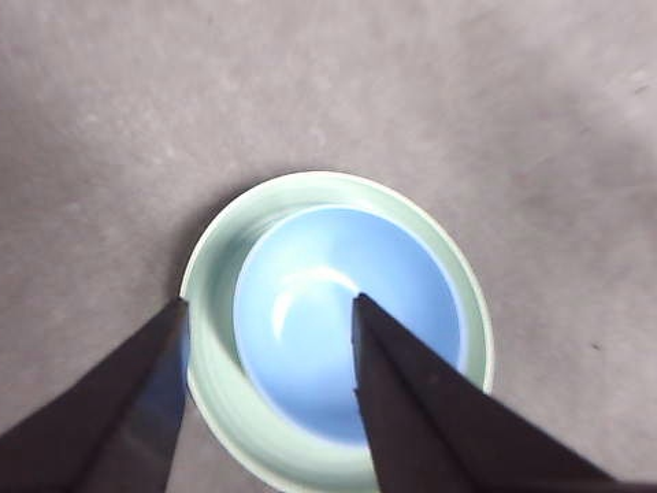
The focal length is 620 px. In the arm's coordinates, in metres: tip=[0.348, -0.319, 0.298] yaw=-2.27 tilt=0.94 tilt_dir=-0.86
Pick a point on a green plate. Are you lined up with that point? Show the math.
Green plate: at (215, 289)
Going straight down, the gripper lands at: (176, 475)
Gap right in the image ~ 0.015 m
Gap up in the image ~ 0.103 m
Image right, in the arm's axes = (cos(yaw), sin(yaw)) = (cos(-2.27), sin(-2.27)) = (-0.644, -0.765)
Image up, in the arm's axes = (-sin(yaw), cos(yaw)) = (0.765, -0.644)
Move = gap right * image right + gap up * image up = 0.015 * (-0.644, -0.765) + 0.103 * (0.765, -0.644) = (0.069, -0.078) m
New position = tip + move = (0.348, -0.319) + (0.069, -0.078) = (0.417, -0.397) m
Length of the move = sqrt(0.069**2 + (-0.078)**2) = 0.104 m
Lined up (within 0.02 m)? 0.104 >= 0.02, so no
